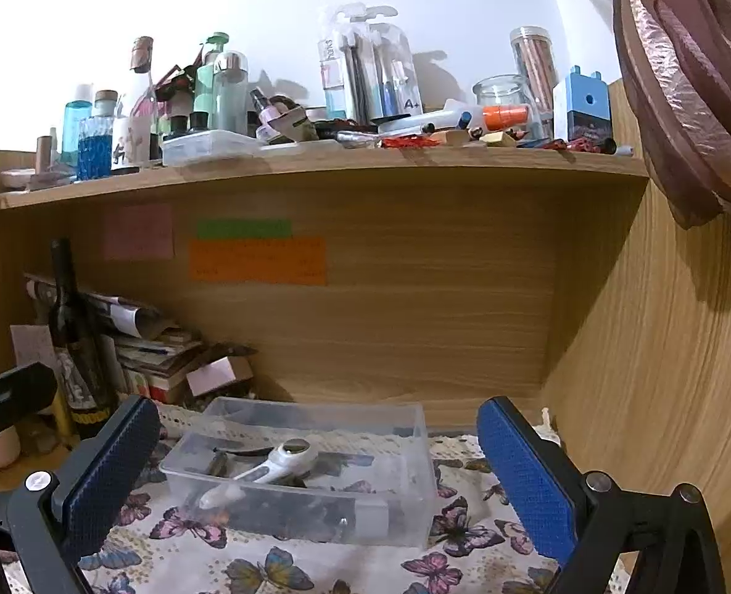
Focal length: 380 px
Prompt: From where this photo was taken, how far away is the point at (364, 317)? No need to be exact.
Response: 518 millimetres

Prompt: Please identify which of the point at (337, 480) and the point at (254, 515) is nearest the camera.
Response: the point at (254, 515)

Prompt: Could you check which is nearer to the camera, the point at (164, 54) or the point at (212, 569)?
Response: the point at (212, 569)

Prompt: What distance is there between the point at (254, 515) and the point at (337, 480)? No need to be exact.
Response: 124 millimetres

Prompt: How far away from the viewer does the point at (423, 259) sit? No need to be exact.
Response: 494 millimetres

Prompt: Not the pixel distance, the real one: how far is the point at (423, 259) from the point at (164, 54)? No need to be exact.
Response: 527 millimetres

